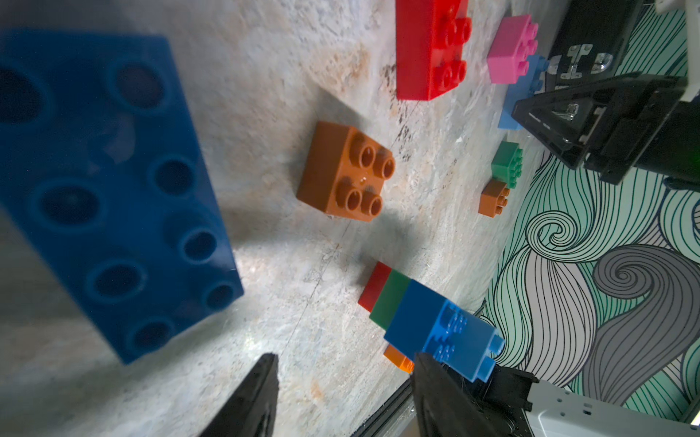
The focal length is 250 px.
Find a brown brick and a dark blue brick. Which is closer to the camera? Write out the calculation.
Brown brick: at (344, 171), depth ~ 9.4 cm
Dark blue brick: at (94, 188), depth ~ 4.4 cm
Comparison: 4.4 < 9.4
Answer: dark blue brick
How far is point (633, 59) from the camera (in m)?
0.549
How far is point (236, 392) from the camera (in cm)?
7.3
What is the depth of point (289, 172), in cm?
10.0
